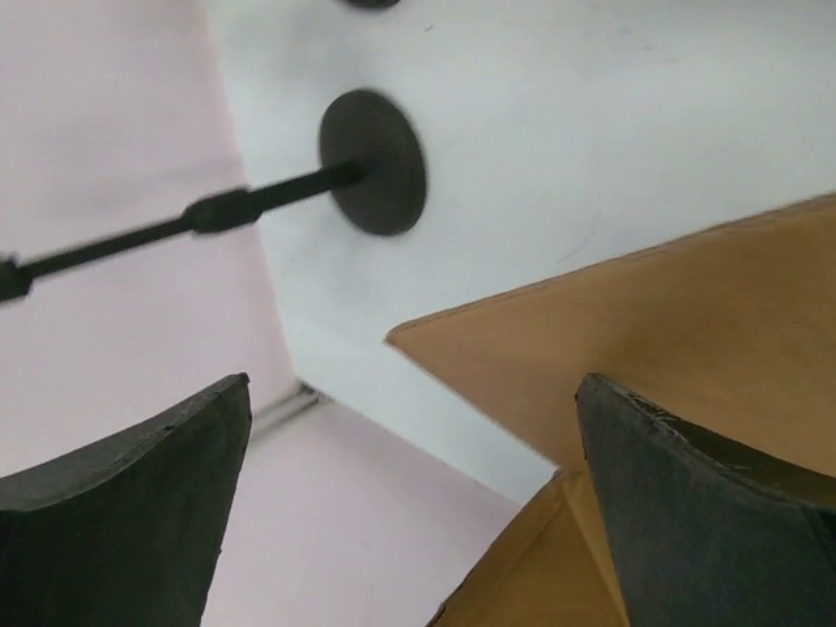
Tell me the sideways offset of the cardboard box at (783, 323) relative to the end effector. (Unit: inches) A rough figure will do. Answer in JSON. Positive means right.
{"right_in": 3}
